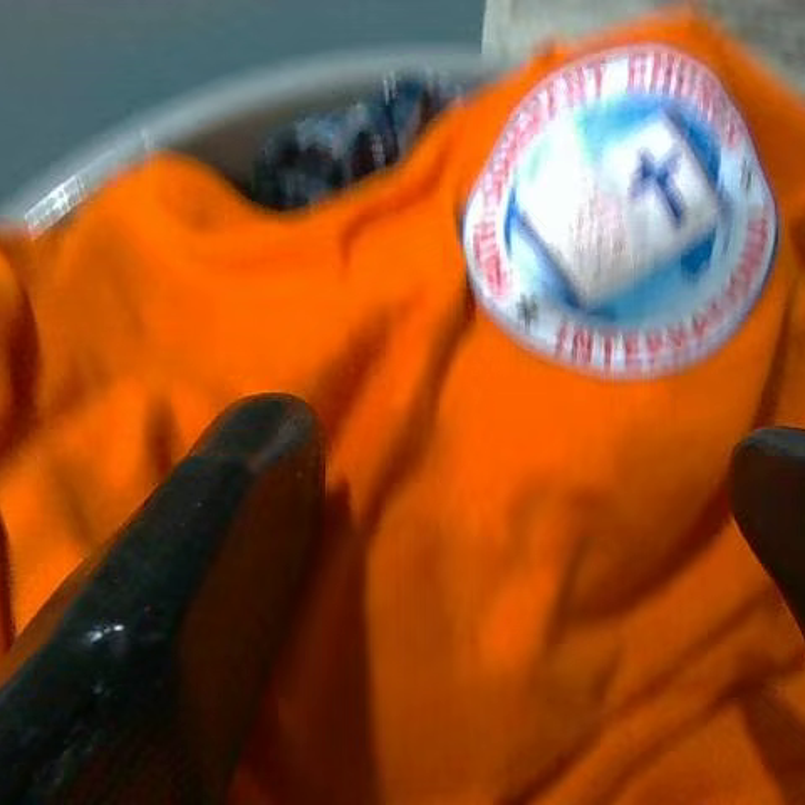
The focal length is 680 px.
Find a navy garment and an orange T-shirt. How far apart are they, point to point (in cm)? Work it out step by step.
Navy garment: pixel (319, 155), depth ≈ 21.7 cm
Orange T-shirt: pixel (544, 619), depth ≈ 10.8 cm
Offset in the image plane ≈ 13.1 cm
Depth offset = 21.7 − 10.8 = 10.9 cm
Total distance = √(offset in the image plane² + depth offset²) = √(13.1² + 10.9²) = 17.0 cm
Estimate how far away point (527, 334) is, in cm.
13.7
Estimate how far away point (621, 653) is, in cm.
11.4
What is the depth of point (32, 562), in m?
0.098
